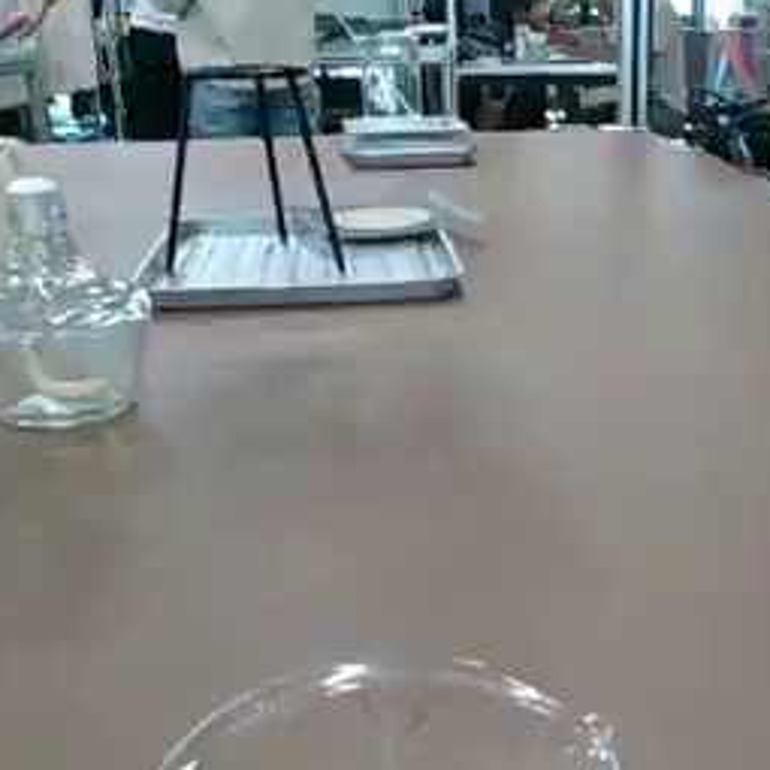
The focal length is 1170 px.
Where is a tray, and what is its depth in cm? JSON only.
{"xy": [406, 267], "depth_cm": 74.6}
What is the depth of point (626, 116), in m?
1.700
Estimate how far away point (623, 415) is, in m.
0.503
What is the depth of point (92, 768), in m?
0.267
